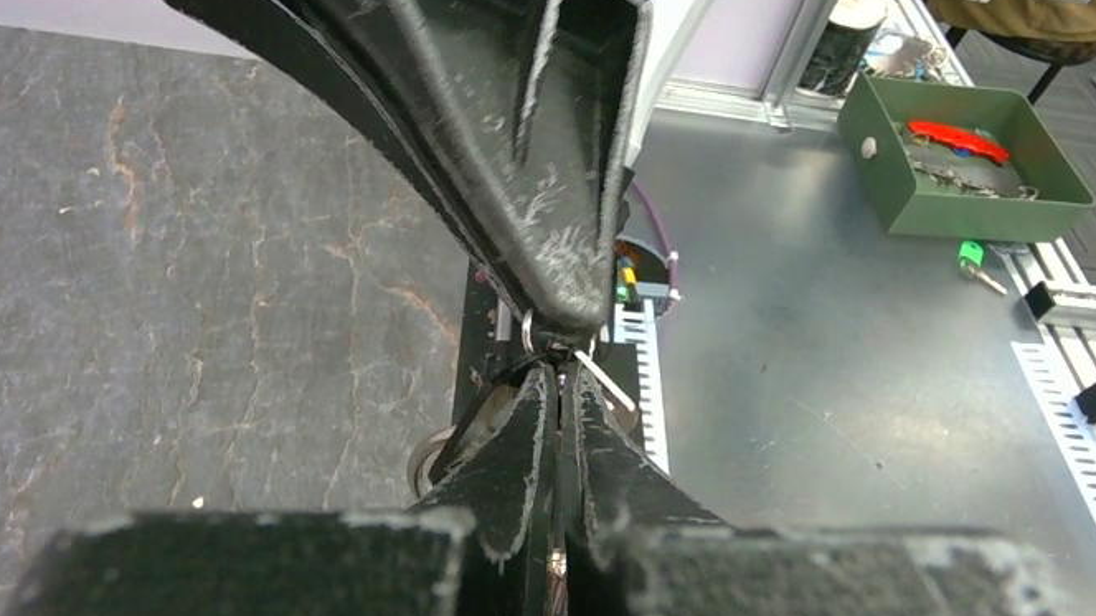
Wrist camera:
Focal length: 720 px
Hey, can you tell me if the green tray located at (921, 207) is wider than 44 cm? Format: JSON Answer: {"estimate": false}
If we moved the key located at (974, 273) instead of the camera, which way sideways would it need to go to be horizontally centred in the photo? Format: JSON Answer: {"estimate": "left"}
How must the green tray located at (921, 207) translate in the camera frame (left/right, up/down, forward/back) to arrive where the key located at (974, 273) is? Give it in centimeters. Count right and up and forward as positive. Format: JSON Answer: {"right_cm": 5.8, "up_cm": -6.3, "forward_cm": 1.2}
